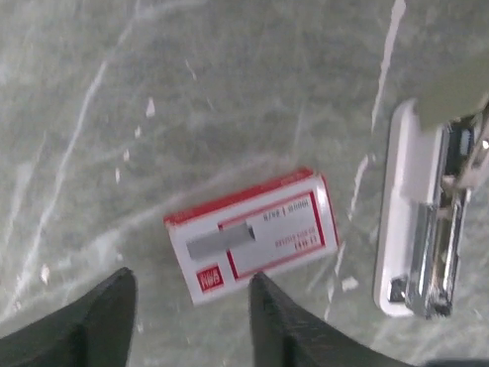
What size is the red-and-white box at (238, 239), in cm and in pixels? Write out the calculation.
True span ~ 7.0 cm
Opposite edges: (178, 261), (331, 206)
Span in the image = sqrt((331 - 178)**2 + (261 - 206)**2) = 163 px
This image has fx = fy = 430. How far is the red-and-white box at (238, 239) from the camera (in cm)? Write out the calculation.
Distance = focal length * true span / span in the image = 430 * 7.0 / 163 = 18.5 cm
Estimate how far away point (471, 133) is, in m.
0.166
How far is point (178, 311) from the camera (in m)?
0.200
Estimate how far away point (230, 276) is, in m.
0.183
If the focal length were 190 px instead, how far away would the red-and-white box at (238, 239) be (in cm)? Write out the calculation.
Distance = focal length * true span / span in the image = 190 * 7.0 / 163 = 8.2 cm
